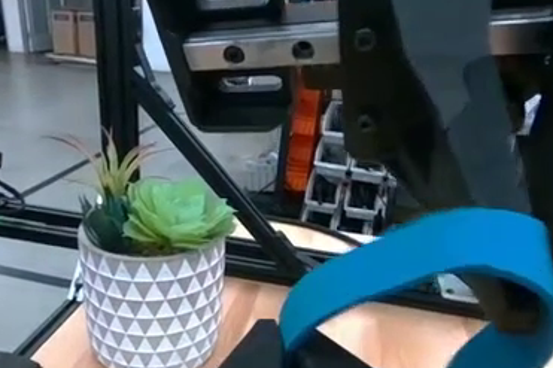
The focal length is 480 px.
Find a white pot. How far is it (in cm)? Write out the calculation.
Pixel: (151, 295)
Edge pixels: (85, 303), (220, 313)
Apparent span = sqrt((220 - 85)^2 + (313 - 303)^2) = 135 px
Actual span ≈ 11.9 cm
Distance = focal length * actual span / apparent span = 480 * 11.9 / 135 = 42.3 cm
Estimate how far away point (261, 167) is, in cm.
288.7
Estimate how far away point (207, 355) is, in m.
0.46
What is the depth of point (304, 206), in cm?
228.8
